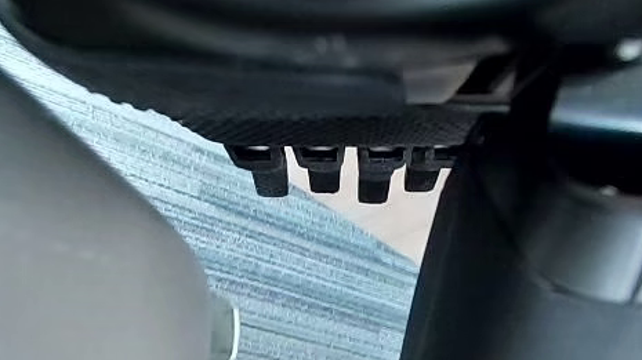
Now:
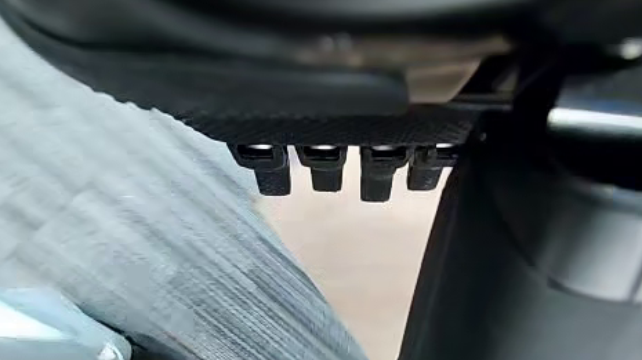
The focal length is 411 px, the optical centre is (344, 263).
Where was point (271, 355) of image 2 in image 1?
[268, 277]
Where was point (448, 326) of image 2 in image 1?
on the gripper
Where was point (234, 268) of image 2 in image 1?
[179, 195]
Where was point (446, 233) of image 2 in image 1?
on the gripper
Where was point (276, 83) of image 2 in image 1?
on the gripper
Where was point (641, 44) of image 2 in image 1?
on the gripper
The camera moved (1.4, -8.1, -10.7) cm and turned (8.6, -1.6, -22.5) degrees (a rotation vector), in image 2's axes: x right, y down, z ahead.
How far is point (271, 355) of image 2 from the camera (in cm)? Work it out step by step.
Same point in image 1: (268, 277)
Lens distortion: small
Without the rotation = (268, 277) rotated by (-8.6, 1.6, 22.5) degrees = (267, 309)
Parallax in y = 309 - 355 = -46 px
Pixels from centre = 309 - 263 = 46 px
Depth = (focal length * move down - pixels from centre * move ahead) / parallax = (411 * (-8.1) - 46 * (-10.7)) / (-46) = (-3329.1 - (-492.2)) / (-46) = -2836.9 / (-46) = 61.7 cm
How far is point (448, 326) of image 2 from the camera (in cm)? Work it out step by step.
Same point in image 1: it moves with the camera, so can't triangulate
Estimated depth ~ 6.0 cm
